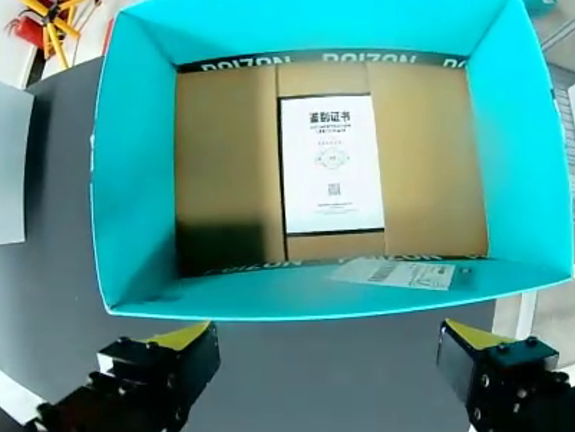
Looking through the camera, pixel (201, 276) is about 34.7 centimeters away.
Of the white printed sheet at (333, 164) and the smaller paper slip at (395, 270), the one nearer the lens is the smaller paper slip.
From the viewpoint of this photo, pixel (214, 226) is 36.2 centimeters away.
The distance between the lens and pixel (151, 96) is 30.5 centimeters.
